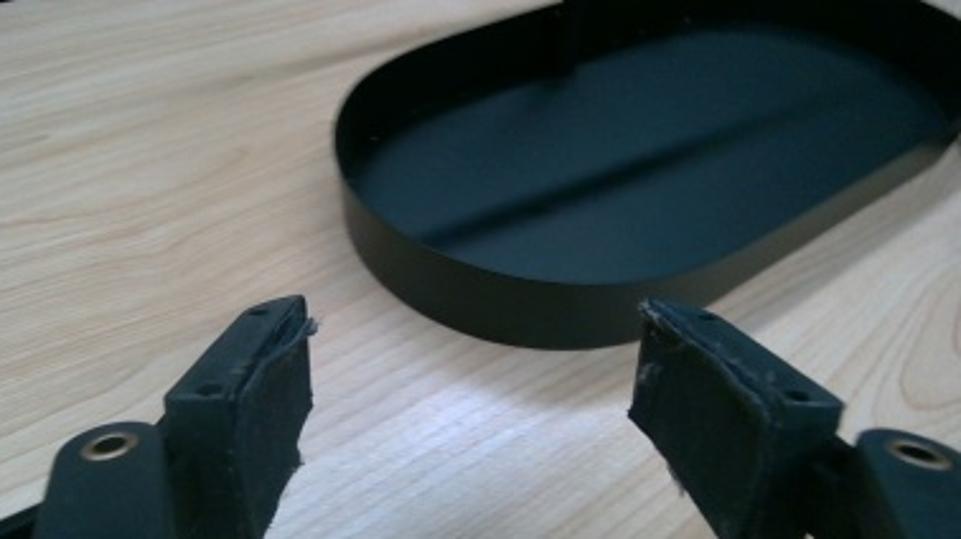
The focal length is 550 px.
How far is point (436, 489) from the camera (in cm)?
14.1
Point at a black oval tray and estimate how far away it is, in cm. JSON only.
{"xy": [603, 151], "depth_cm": 23.2}
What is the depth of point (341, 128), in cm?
19.9
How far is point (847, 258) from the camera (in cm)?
19.3
